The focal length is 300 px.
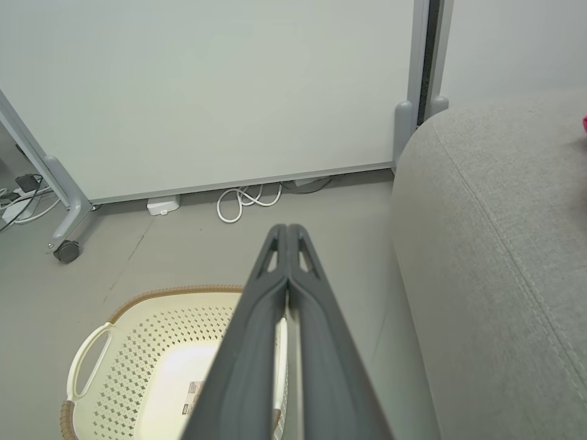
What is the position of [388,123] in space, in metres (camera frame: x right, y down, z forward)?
(0.230, -0.234, 0.723)

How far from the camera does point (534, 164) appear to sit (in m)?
0.273

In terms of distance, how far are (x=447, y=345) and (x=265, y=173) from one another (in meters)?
0.636

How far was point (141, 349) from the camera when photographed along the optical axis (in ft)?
1.675

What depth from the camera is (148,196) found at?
888 millimetres

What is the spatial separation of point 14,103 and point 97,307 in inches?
21.54

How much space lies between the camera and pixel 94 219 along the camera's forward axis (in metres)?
0.953

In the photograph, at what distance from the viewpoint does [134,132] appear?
0.746 metres

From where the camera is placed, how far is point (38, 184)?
1152 mm

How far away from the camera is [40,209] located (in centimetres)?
106.0

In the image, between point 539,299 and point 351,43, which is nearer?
point 539,299

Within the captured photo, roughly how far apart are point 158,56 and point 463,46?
64.3 centimetres

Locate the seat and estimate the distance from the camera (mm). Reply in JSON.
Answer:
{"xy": [512, 256], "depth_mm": 228}

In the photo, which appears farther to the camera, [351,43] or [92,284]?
[92,284]

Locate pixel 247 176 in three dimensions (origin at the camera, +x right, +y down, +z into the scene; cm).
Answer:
(-13.1, -12.2, 83.2)

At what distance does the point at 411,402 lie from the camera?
0.451 meters

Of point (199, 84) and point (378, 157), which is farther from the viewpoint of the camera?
point (378, 157)

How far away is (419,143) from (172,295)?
1.457 feet
